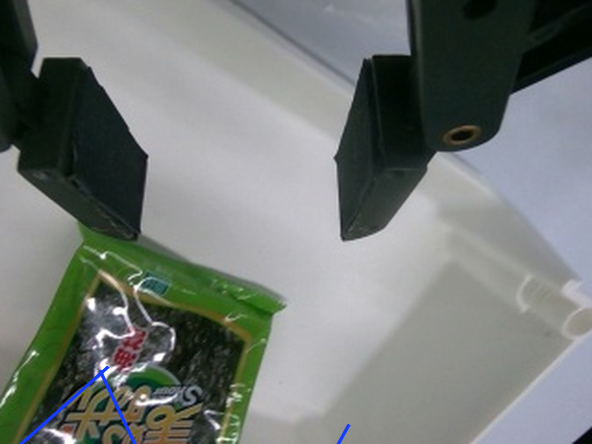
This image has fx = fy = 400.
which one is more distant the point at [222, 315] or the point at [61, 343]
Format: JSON {"estimate": "point at [222, 315]"}
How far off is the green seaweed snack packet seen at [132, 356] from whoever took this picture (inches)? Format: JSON {"estimate_in": 6.8}
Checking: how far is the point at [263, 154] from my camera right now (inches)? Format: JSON {"estimate_in": 7.6}
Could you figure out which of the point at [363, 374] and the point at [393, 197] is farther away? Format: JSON {"estimate": "point at [363, 374]"}
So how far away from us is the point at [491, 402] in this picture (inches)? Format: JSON {"estimate_in": 7.9}
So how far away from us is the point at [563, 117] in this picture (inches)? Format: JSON {"estimate_in": 9.0}
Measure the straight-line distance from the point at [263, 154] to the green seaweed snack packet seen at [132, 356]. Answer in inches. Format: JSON {"estimate_in": 4.4}
